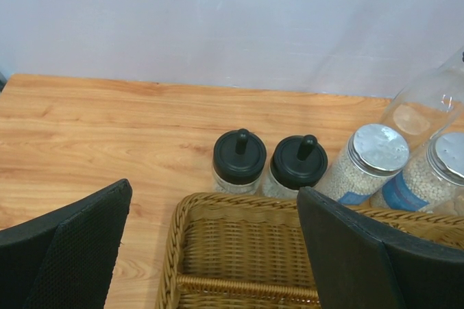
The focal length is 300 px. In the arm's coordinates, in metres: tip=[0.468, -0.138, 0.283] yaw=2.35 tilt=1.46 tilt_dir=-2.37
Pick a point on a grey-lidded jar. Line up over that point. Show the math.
Grey-lidded jar: at (371, 160)
Going straight down, the gripper lands at: (211, 284)
Gap right in the image ≈ 0.155 m
Gap up in the image ≈ 0.090 m
Image right, in the arm's axes = (cos(yaw), sin(yaw)) = (cos(2.35), sin(2.35)) = (-0.703, 0.711)
Image up, in the arm's axes = (-sin(yaw), cos(yaw)) = (-0.711, -0.703)
Move = gap right × image right + gap up × image up = 0.155 × (-0.703, 0.711) + 0.090 × (-0.711, -0.703) = (-0.173, 0.047) m
Goal = tip + move = (0.468, -0.138) + (-0.173, 0.047) = (0.295, -0.091) m
Length of the move = √((-0.173)² + 0.047²) = 0.179 m
Lined up before moving (within 0.02 m)? 0.179 ≥ 0.02, so no
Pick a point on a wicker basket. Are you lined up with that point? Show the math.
Wicker basket: at (237, 270)
Going straight down, the gripper lands at: (211, 284)
Gap right in the image ≈ 0.032 m
Gap up in the image ≈ 0.016 m
Image right, in the arm's axes = (cos(yaw), sin(yaw)) = (cos(2.35), sin(2.35)) = (-0.703, 0.711)
Image up, in the arm's axes = (-sin(yaw), cos(yaw)) = (-0.711, -0.703)
Move = gap right × image right + gap up × image up = 0.032 × (-0.703, 0.711) + 0.016 × (-0.711, -0.703) = (-0.034, 0.012) m
Goal = tip + move = (0.468, -0.138) + (-0.034, 0.012) = (0.434, -0.126) m
Length of the move = √((-0.034)² + 0.012²) = 0.036 m
Lined up (within 0.02 m)? 0.036 ≥ 0.02, so no
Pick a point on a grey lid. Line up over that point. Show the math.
Grey lid: at (380, 145)
Going straight down, the gripper lands at: (211, 284)
Gap right in the image ≈ 0.169 m
Gap up in the image ≈ 0.109 m
Image right, in the arm's axes = (cos(yaw), sin(yaw)) = (cos(2.35), sin(2.35)) = (-0.703, 0.711)
Image up, in the arm's axes = (-sin(yaw), cos(yaw)) = (-0.711, -0.703)
Move = gap right × image right + gap up × image up = 0.169 × (-0.703, 0.711) + 0.109 × (-0.711, -0.703) = (-0.196, 0.044) m
Goal = tip + move = (0.468, -0.138) + (-0.196, 0.044) = (0.272, -0.094) m
Length of the move = √((-0.196)² + 0.044²) = 0.201 m
Lined up before moving (within 0.02 m)? 0.201 ≥ 0.02, so no
